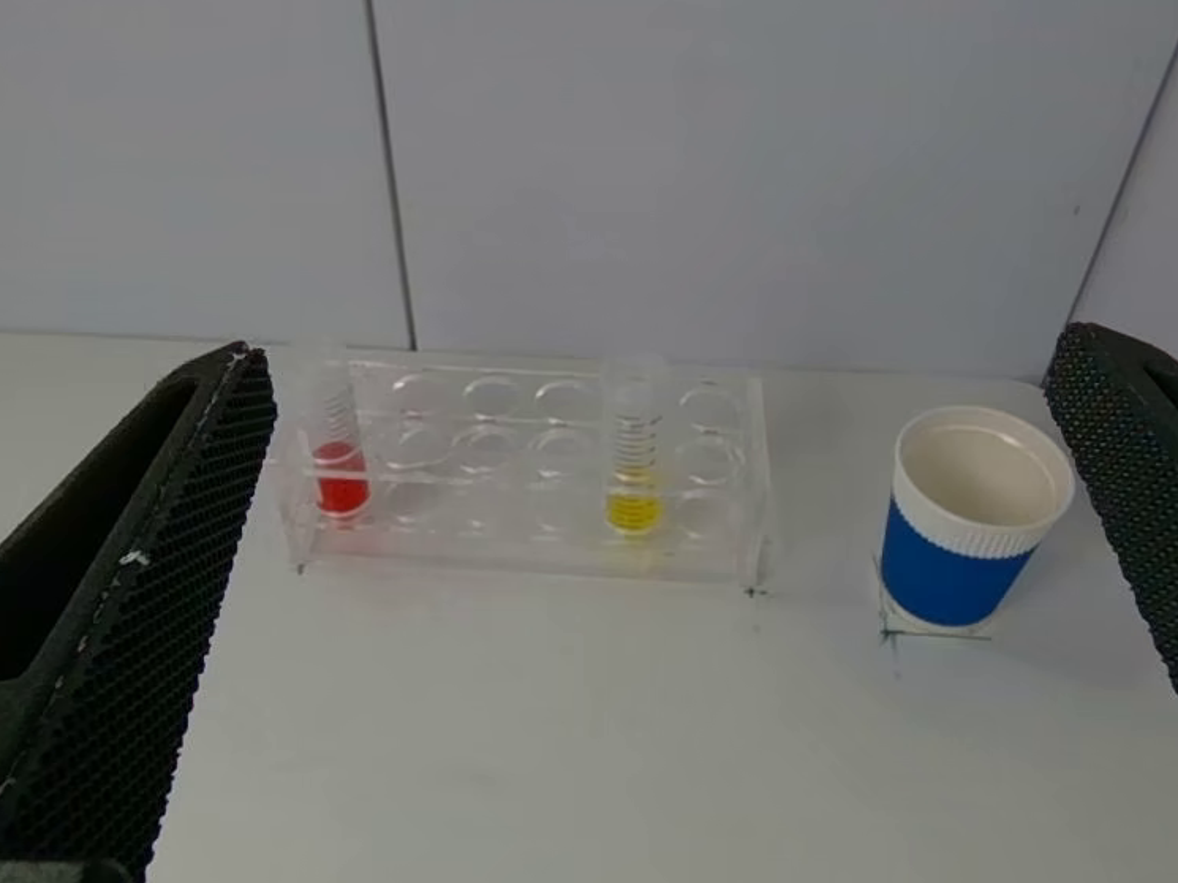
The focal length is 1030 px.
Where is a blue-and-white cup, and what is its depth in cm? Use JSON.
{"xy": [985, 472], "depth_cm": 48.0}
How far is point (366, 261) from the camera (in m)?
0.61
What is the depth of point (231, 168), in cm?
57.7
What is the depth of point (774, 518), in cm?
55.3
